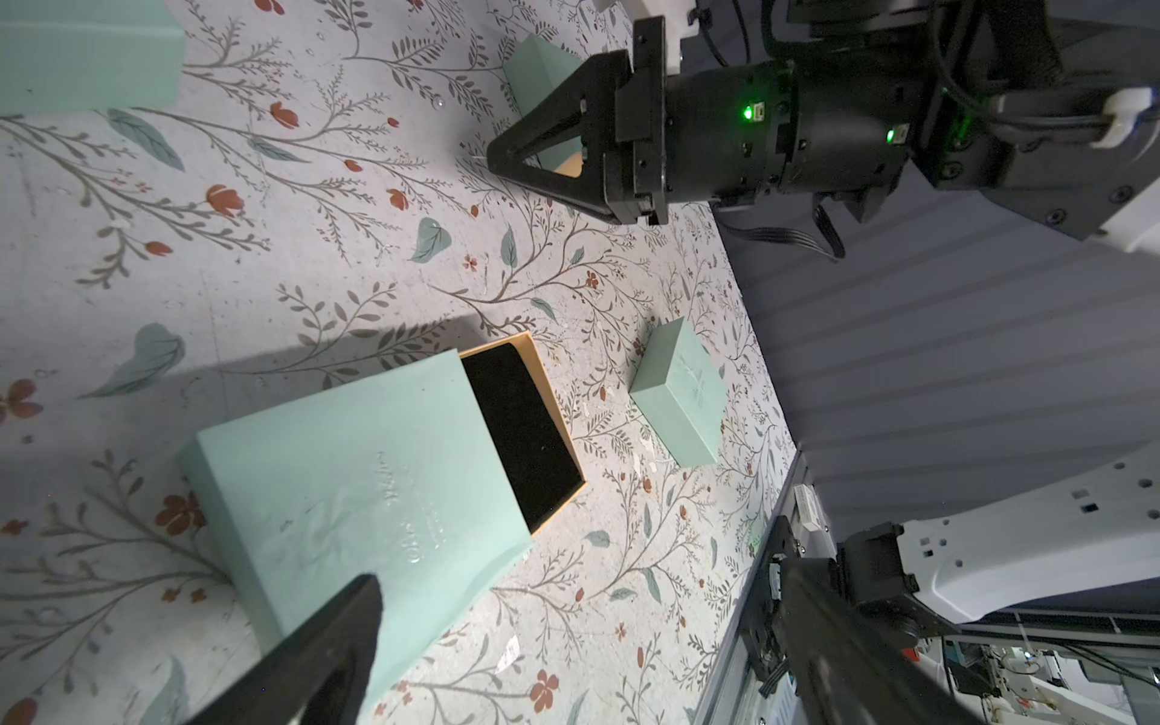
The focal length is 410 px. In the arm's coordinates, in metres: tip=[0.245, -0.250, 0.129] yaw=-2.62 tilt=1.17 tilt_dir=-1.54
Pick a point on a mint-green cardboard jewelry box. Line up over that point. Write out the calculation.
Mint-green cardboard jewelry box: at (352, 481)
Going straight down, the gripper lands at: (415, 591)
Offset right in the picture ~ -0.029 m
Offset up in the picture ~ 0.030 m
Picture right, in the arm's axes = (cos(yaw), sin(yaw)) = (cos(-2.62), sin(-2.62)) = (-0.867, -0.498)
Picture up, in the arm's axes = (-sin(yaw), cos(yaw)) = (0.498, -0.867)
Move = offset right * picture right + offset up * picture up = -0.029 * (-0.867, -0.498) + 0.030 * (0.498, -0.867) = (0.040, -0.012) m
Target = tip + move = (0.245, -0.250) + (0.040, -0.012) = (0.285, -0.262) m
Distance to move = sqrt(0.040**2 + (-0.012)**2) = 0.042 m
Lined up to begin with (within 0.02 m)? 0.042 >= 0.02, so no
